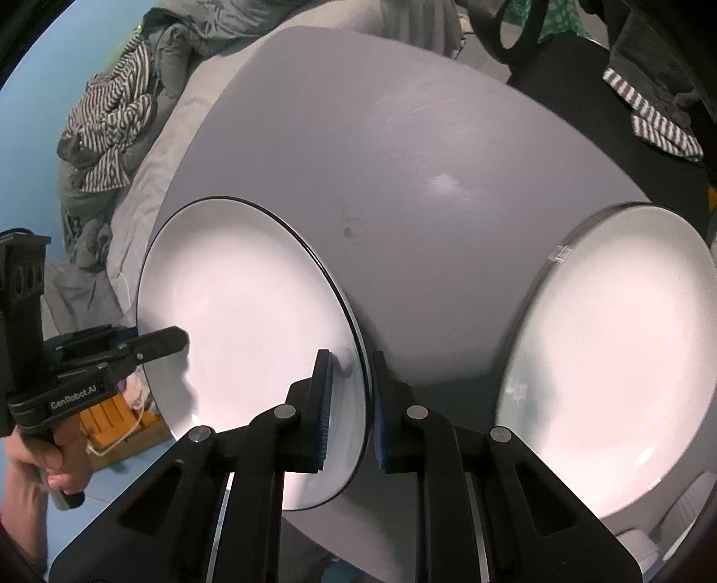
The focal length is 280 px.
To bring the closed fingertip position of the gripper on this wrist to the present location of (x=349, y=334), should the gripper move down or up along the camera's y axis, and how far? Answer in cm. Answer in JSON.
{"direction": "up", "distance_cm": 1.9}

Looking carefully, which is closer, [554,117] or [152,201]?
[554,117]

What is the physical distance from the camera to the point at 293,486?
12.4cm

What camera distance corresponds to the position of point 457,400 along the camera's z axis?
0.140 meters

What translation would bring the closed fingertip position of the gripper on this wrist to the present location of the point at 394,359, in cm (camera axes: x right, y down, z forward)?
(2.5, 0.2, 2.3)

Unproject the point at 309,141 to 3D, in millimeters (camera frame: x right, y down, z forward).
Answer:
(-25, -98, 162)

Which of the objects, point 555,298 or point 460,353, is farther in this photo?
point 460,353

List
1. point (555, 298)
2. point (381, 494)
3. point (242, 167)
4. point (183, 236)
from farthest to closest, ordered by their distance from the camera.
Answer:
point (242, 167)
point (381, 494)
point (183, 236)
point (555, 298)

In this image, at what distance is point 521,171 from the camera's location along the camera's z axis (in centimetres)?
11.8

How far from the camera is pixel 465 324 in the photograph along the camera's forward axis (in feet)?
0.447

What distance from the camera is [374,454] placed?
0.527ft

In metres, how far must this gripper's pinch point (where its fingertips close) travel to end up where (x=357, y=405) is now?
0.021

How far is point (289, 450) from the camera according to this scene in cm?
6.7

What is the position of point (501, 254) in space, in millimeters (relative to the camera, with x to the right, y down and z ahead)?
(80, -19, 127)

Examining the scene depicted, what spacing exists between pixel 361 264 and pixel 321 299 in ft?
0.146

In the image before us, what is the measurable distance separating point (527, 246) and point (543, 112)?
0.286 feet

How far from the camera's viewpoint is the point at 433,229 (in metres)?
0.139

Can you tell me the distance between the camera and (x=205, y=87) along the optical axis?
54.5cm

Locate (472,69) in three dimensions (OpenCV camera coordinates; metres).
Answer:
(0.079, -0.141, 0.120)

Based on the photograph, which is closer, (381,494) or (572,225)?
(572,225)

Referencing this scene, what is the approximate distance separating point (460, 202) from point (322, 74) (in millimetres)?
137

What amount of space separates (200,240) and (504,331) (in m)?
0.174

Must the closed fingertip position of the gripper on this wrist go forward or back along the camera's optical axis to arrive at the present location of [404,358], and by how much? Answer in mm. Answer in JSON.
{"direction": "forward", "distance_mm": 20}

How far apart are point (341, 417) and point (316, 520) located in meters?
0.162

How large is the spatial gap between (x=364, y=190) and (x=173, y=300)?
0.461ft

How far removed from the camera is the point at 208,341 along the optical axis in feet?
0.516

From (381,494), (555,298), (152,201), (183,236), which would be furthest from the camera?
(152,201)
